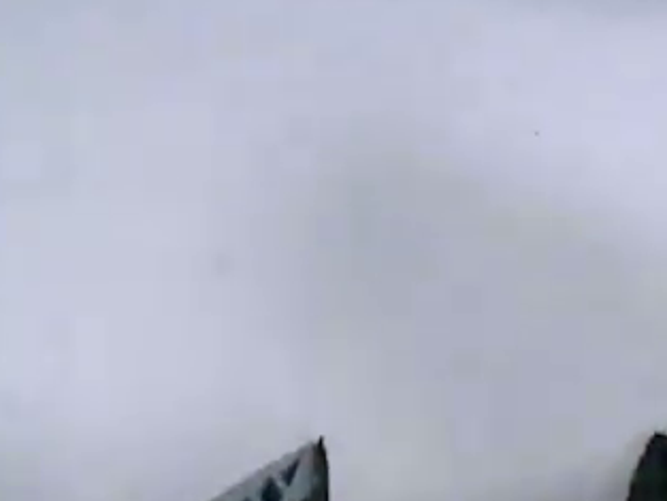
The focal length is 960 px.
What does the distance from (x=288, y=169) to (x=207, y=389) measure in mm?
76

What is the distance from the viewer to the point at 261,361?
245 millimetres

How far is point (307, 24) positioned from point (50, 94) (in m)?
0.087

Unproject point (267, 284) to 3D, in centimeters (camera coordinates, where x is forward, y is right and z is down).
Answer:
(25.9, -1.8, 0.9)

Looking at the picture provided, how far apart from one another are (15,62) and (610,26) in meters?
0.198

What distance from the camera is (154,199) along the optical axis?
0.902 feet

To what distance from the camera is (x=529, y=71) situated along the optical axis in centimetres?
31.8

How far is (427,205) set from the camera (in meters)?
0.280

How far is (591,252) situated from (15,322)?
0.157 meters

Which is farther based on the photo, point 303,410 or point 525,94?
point 525,94

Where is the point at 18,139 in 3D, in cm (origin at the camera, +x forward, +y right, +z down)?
(28.5, -9.1, -3.2)

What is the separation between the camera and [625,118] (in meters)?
0.308

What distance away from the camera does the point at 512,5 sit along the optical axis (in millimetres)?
339

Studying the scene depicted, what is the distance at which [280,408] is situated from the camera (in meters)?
0.237

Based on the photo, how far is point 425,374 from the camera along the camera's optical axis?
0.804 ft

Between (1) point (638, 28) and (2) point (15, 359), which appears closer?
(2) point (15, 359)

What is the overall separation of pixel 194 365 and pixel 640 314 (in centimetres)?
12.1

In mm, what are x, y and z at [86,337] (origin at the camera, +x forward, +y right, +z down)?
(246, -62, 22)

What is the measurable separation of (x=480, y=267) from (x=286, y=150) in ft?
0.226

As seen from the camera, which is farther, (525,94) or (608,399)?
(525,94)

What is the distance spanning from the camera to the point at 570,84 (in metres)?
0.316
